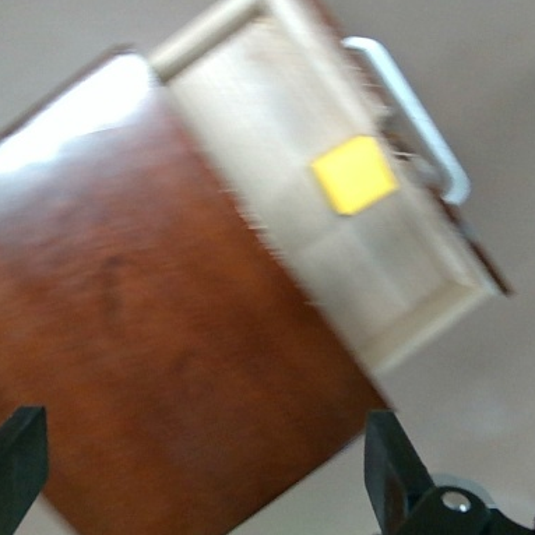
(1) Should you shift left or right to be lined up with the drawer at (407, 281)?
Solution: right
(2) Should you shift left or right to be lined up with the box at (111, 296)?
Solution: left
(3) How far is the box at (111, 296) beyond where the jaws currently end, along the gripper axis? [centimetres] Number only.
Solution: 22.6
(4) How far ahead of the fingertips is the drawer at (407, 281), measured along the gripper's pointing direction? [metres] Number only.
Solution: 0.340
